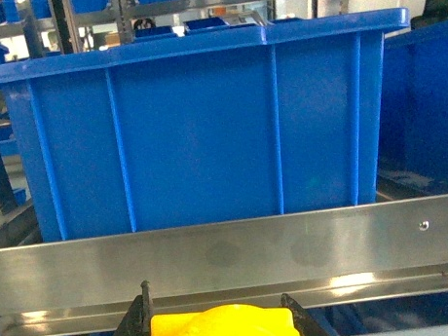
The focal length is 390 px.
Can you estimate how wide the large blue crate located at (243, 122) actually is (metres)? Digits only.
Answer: 0.155
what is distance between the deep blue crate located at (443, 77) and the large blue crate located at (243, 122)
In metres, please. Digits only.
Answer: 0.232
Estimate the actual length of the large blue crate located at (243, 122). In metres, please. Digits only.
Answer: 0.306
